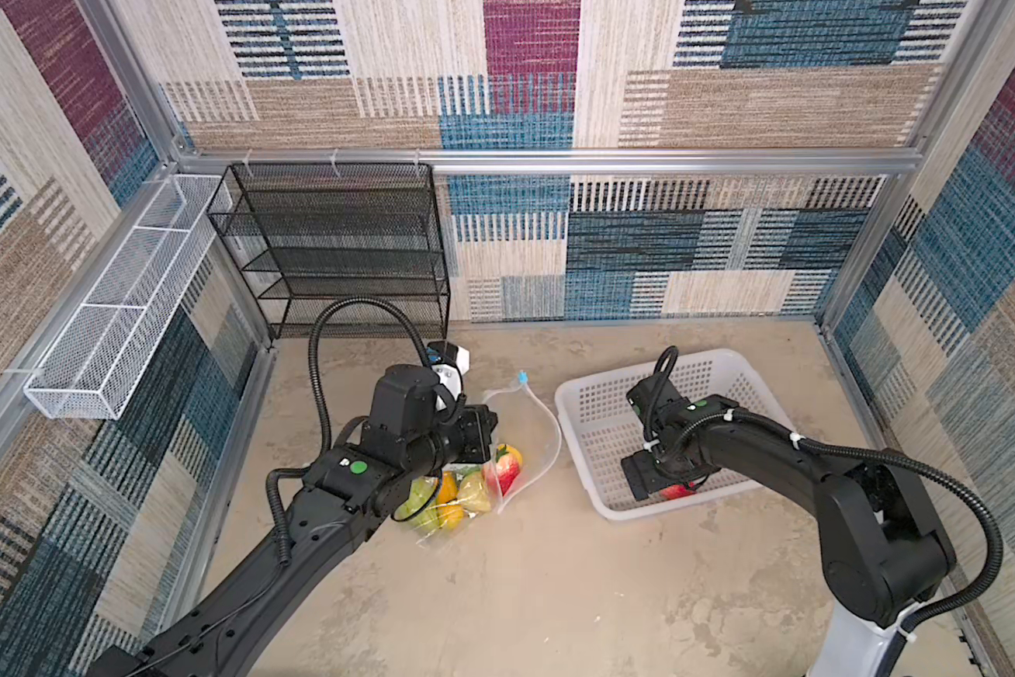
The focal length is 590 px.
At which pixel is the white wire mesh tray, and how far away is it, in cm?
(94, 367), 71.8 cm
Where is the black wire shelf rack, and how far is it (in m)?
(294, 233), 1.084 m
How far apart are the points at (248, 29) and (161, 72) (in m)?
0.16
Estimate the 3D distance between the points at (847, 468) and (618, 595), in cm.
45.0
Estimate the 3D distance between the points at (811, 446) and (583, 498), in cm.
37.1
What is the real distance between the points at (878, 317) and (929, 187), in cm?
24.4
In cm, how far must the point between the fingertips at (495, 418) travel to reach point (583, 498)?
19.6
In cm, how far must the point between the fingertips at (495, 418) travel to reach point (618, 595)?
33.6
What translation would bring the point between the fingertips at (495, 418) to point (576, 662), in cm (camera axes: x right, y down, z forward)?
11.1, 34.4, 3.6
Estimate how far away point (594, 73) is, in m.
0.87
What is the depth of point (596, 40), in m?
0.83
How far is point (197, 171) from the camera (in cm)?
94.5
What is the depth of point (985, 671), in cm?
84.2
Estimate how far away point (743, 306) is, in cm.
125.1
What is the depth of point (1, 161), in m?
0.64
